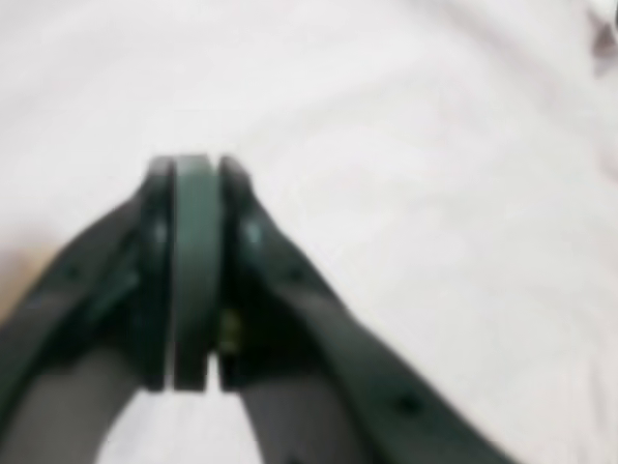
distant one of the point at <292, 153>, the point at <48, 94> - the point at <292, 153>
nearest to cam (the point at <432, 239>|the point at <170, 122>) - the point at <170, 122>
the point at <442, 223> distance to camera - 29.7 centimeters
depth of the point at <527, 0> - 32.5 centimeters
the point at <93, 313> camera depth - 7.7 centimeters
